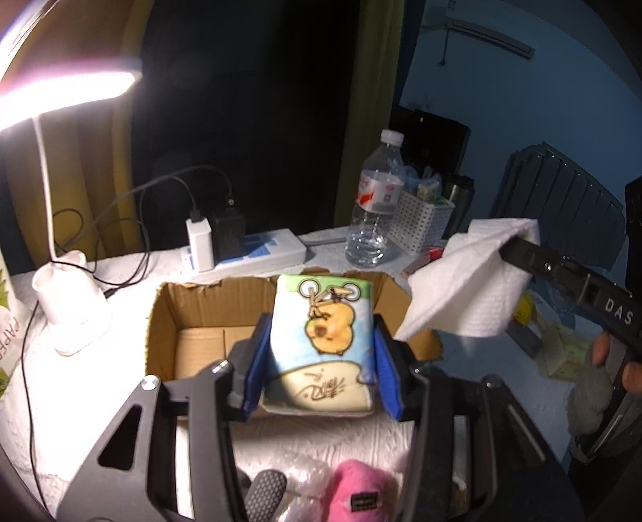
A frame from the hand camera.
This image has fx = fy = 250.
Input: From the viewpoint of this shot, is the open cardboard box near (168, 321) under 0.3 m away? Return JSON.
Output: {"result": true}
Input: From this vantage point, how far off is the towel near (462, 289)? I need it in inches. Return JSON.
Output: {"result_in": 6}
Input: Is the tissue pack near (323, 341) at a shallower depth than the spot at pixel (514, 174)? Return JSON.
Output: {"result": true}
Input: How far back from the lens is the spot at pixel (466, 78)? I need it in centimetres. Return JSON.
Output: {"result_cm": 135}
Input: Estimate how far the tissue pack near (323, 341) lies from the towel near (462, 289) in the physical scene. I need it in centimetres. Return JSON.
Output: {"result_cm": 10}
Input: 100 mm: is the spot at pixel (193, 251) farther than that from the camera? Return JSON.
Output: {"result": true}
